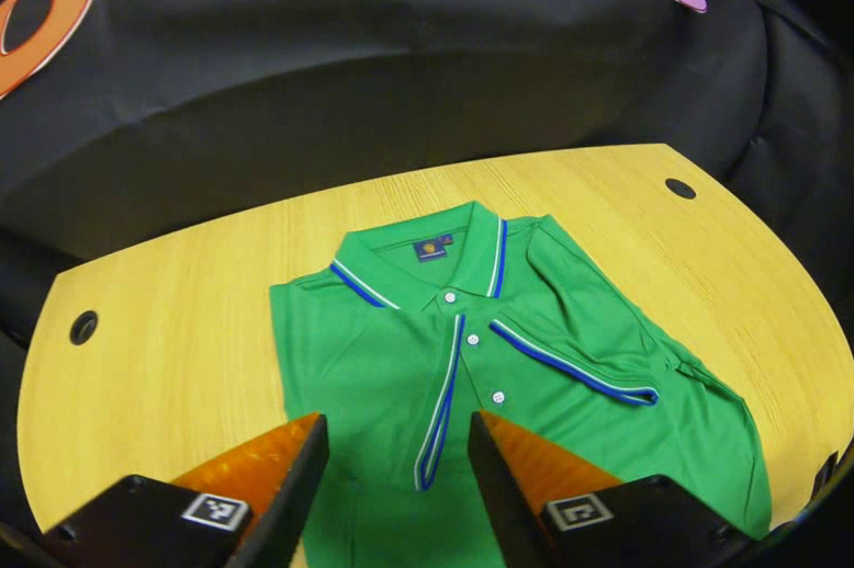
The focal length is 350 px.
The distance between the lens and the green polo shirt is 27.0 cm.
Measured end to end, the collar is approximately 15.8 cm.
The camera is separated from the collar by 29.5 cm.
